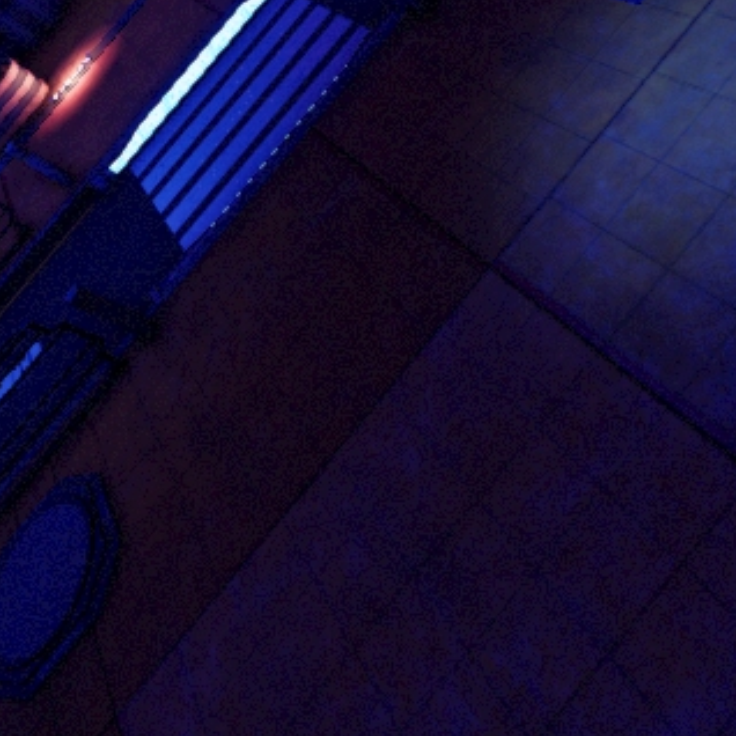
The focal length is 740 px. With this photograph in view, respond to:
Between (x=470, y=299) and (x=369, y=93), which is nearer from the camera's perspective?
(x=470, y=299)

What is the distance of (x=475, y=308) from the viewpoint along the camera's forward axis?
20.3 feet

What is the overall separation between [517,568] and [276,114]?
23.6 ft

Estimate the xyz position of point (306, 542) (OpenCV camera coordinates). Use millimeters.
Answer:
(-447, 1386, 6468)

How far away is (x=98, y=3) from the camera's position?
16.4 m

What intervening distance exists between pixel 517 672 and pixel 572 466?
4.37 ft

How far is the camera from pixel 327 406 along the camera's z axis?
6.92 metres

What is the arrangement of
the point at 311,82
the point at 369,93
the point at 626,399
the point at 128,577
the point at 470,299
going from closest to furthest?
the point at 626,399 → the point at 470,299 → the point at 128,577 → the point at 369,93 → the point at 311,82

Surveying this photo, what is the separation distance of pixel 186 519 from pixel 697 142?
573cm

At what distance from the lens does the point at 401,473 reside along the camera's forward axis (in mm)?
6077

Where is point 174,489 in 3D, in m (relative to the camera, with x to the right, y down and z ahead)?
(-1.82, 1.13, 7.88)

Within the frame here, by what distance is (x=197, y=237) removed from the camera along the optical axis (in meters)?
9.98

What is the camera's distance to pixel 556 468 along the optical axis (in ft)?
17.0

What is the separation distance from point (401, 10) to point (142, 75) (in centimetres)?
610

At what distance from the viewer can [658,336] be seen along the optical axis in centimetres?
500

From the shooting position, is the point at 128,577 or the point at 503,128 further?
the point at 128,577

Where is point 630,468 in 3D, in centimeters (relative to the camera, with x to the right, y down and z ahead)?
(175, 65, 482)

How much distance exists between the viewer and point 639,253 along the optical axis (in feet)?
17.5

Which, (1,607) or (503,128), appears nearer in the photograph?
(503,128)

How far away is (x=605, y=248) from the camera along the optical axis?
18.2 ft

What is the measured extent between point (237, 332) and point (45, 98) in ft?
33.8

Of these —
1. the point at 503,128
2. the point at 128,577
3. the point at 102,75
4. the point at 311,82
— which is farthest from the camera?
the point at 102,75

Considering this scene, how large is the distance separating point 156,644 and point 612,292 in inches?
197
